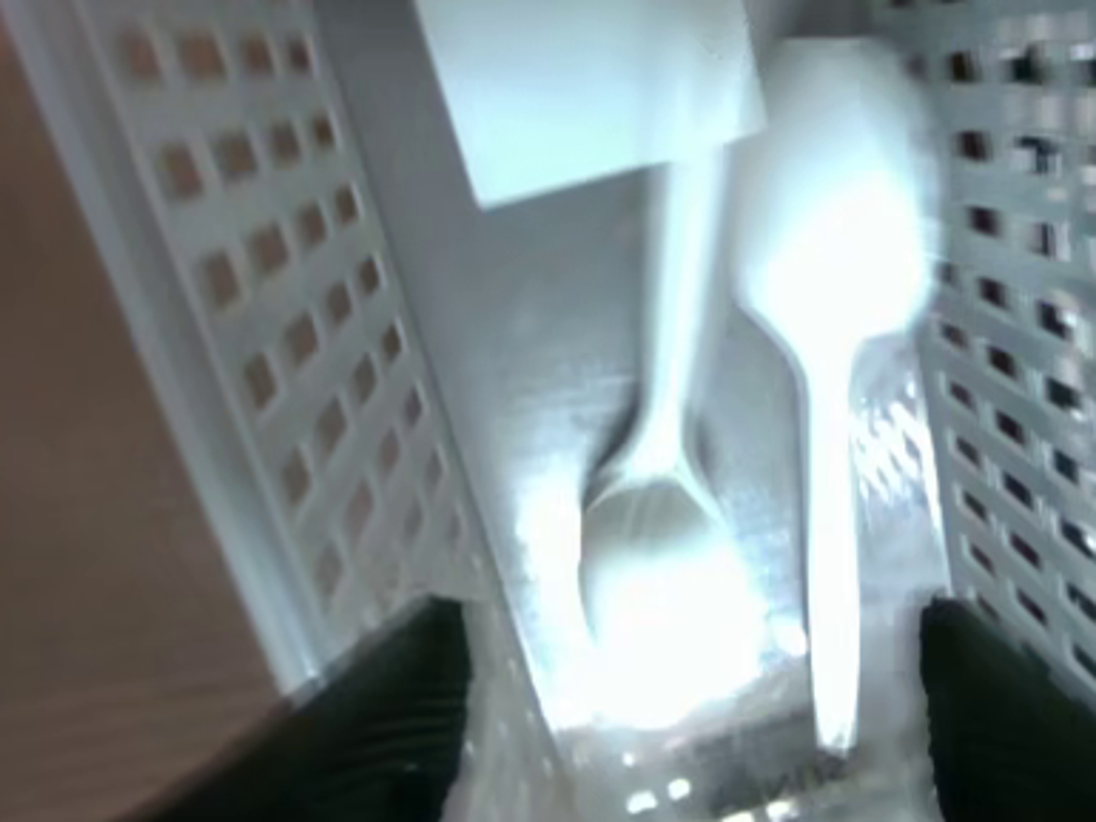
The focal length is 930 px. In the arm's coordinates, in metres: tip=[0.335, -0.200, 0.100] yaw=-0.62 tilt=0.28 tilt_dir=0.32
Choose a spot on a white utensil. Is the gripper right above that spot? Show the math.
White utensil: at (832, 174)
Spot straight below the gripper: (596, 363)
Gap right in the picture: about 0.049 m
Gap up in the picture: about 0.041 m
Picture right, in the arm's axes = (cos(yaw), sin(yaw)) = (cos(-0.62), sin(-0.62)) = (0.814, -0.581)
Picture up, in the arm's axes = (-sin(yaw), cos(yaw)) = (0.581, 0.814)
Move = gap right * picture right + gap up * picture up = 0.049 * (0.814, -0.581) + 0.041 * (0.581, 0.814) = (0.064, 0.005) m
Goal = tip + move = (0.335, -0.200) + (0.064, 0.005) = (0.399, -0.195) m
Length of the move = sqrt(0.064^2 + 0.005^2) = 0.064 m
Lined up (within 0.02 m)? 0.064 >= 0.02, so no
